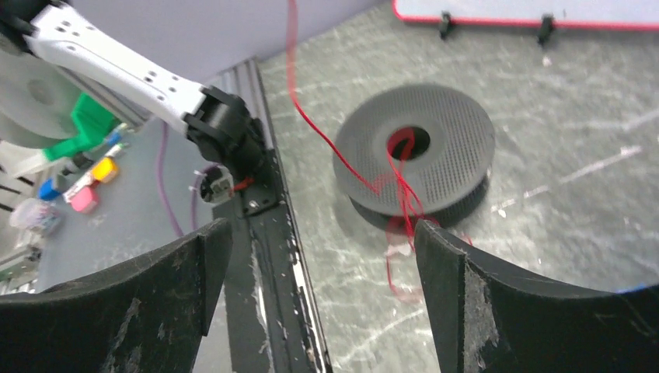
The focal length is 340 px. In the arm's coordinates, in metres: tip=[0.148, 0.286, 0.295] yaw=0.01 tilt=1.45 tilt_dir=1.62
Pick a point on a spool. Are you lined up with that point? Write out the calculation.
Spool: at (429, 110)
Spot straight below the gripper: (405, 333)
Gap right in the picture ≈ 0.068 m
Gap up in the picture ≈ 0.252 m
Picture right, in the arm's axes = (cos(yaw), sin(yaw)) = (cos(0.01), sin(0.01)) = (1.000, 0.010)
Picture up, in the arm's axes = (-sin(yaw), cos(yaw)) = (-0.010, 1.000)
Move = gap right * picture right + gap up * picture up = 0.068 * (1.000, 0.010) + 0.252 * (-0.010, 1.000) = (0.065, 0.253) m
Goal = tip + move = (0.148, 0.286) + (0.065, 0.253) = (0.213, 0.539) m
Distance to move = sqrt(0.065^2 + 0.253^2) = 0.261 m
Lined up (within 0.02 m)? 0.261 >= 0.02, so no
